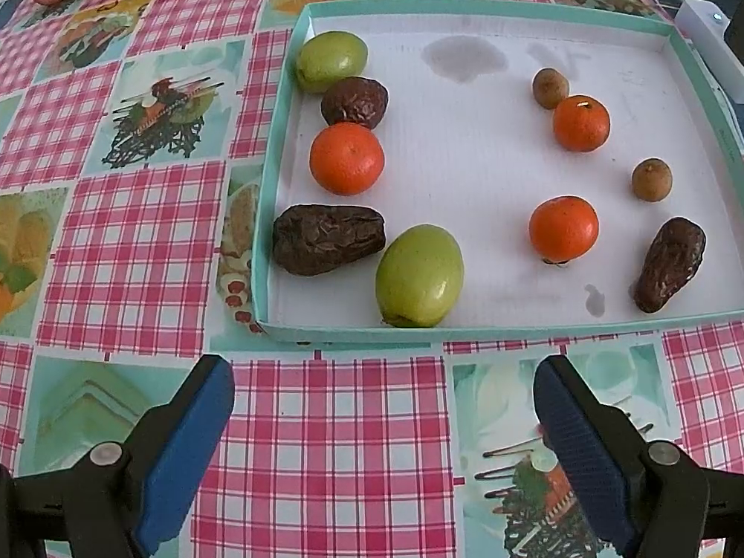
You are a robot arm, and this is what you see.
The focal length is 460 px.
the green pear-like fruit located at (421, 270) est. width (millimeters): 39
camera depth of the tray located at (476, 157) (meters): 0.260
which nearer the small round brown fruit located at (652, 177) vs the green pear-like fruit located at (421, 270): green pear-like fruit
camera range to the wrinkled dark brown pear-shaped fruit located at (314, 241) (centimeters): 20.9
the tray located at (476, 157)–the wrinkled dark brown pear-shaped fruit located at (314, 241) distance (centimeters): 11.2
